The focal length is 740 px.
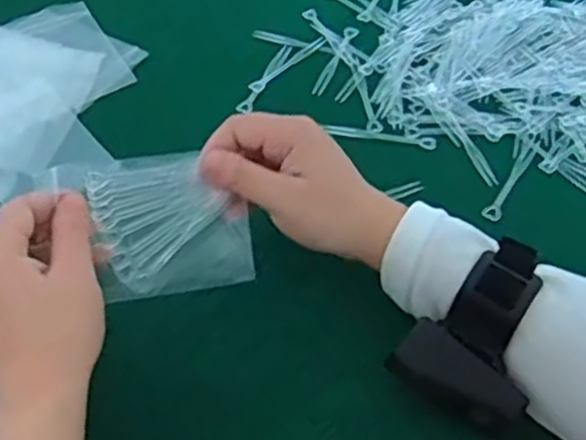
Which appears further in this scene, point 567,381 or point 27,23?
point 27,23

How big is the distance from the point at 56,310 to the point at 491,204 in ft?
0.94

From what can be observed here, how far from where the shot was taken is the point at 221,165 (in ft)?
1.37

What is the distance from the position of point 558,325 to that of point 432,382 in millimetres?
72

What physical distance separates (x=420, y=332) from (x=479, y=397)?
0.04 m

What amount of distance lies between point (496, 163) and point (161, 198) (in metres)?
0.24

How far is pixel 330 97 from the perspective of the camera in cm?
56.7

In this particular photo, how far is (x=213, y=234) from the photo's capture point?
1.419 feet

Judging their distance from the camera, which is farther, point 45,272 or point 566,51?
point 566,51

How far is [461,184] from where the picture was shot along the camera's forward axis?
512 mm

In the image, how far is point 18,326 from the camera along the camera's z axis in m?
0.35

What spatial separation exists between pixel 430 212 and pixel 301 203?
75 mm

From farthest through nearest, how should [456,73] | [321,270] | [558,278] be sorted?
[456,73] > [321,270] > [558,278]

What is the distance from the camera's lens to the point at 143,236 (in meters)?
0.42

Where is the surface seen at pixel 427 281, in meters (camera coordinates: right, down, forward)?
(0.074, 0.034, 0.405)

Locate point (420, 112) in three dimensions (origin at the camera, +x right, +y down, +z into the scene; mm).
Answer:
(96, -81, 553)

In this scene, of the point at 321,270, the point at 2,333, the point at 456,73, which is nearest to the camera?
the point at 2,333

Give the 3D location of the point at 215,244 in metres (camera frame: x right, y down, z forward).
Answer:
(-0.046, 0.014, 0.433)

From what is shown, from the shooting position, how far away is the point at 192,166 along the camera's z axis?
1.394ft

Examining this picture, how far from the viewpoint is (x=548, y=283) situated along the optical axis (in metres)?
0.39

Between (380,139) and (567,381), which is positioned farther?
(380,139)

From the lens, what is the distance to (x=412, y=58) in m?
0.59
